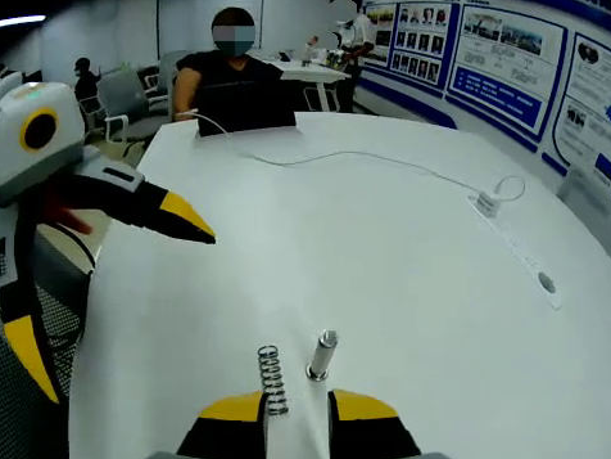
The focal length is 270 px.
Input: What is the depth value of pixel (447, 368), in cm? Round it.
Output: Its depth is about 19 cm.
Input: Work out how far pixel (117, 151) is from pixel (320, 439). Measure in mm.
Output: Close to 3147 mm.
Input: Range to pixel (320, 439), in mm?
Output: Close to 142 mm.
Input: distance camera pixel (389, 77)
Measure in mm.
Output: The camera is 3156 mm from pixel (389, 77).
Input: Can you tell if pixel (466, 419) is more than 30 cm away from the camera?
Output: No
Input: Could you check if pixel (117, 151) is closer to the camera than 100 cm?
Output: No
